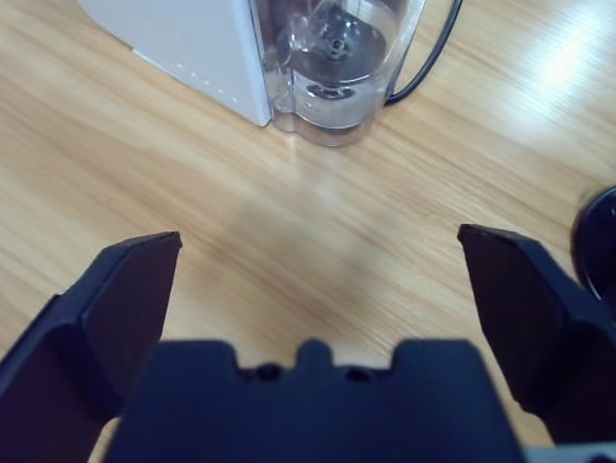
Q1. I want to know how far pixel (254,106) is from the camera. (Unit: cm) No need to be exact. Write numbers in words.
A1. twenty-six centimetres

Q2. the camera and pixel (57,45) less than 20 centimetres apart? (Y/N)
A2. N

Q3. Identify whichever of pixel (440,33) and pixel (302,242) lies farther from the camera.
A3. pixel (440,33)

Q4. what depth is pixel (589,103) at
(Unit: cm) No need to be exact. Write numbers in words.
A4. twenty-nine centimetres

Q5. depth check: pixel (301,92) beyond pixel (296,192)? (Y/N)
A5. N

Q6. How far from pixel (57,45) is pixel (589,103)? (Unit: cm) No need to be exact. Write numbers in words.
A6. forty-two centimetres

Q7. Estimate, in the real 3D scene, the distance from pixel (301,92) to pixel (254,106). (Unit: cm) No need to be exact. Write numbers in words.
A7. four centimetres

